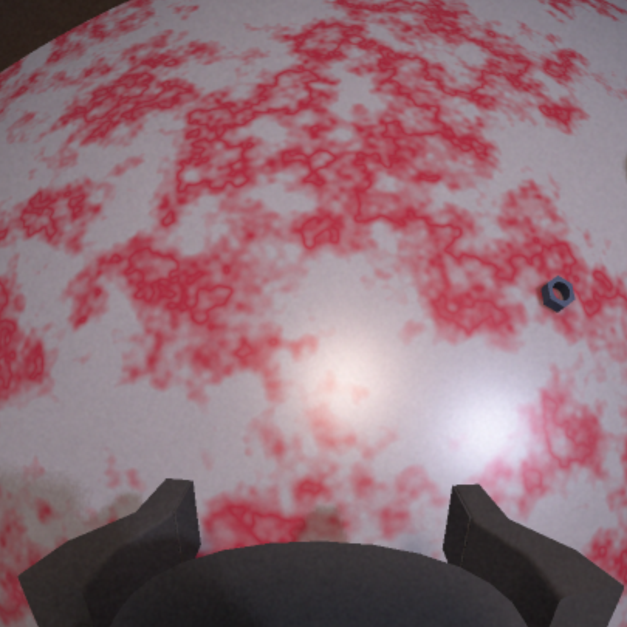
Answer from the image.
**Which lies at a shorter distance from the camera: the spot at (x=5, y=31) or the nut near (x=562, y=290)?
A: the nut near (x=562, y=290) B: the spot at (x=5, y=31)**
A

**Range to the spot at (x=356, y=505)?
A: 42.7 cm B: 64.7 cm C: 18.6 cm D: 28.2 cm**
C

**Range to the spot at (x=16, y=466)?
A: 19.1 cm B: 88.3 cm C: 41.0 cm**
A

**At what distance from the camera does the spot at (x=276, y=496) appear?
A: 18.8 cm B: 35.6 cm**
A

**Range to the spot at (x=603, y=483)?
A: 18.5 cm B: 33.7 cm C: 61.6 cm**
A

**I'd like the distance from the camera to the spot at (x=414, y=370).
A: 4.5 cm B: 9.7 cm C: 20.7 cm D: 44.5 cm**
C

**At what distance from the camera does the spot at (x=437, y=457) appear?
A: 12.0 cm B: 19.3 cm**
B

